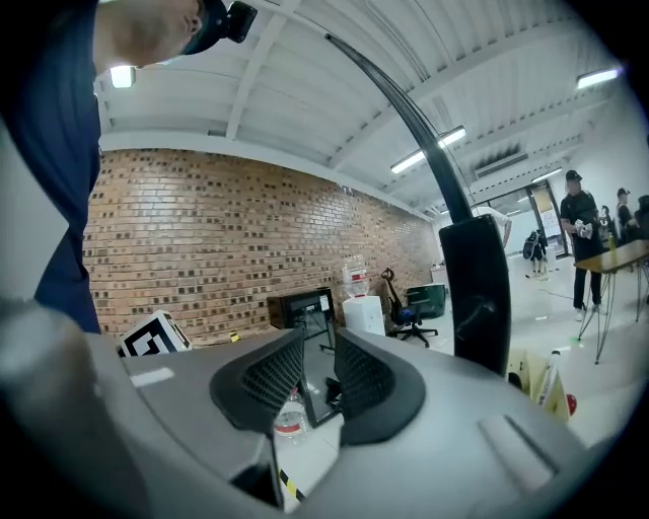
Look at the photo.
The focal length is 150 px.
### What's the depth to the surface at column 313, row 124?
1404 millimetres

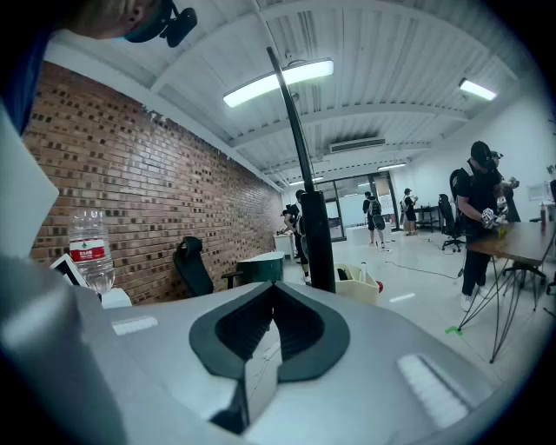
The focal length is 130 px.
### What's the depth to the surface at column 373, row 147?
2281 millimetres

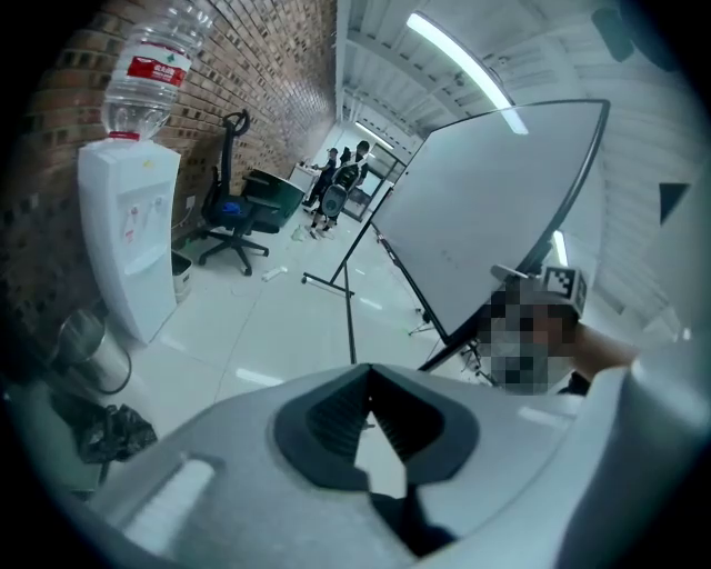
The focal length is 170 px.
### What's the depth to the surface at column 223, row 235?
1112 millimetres

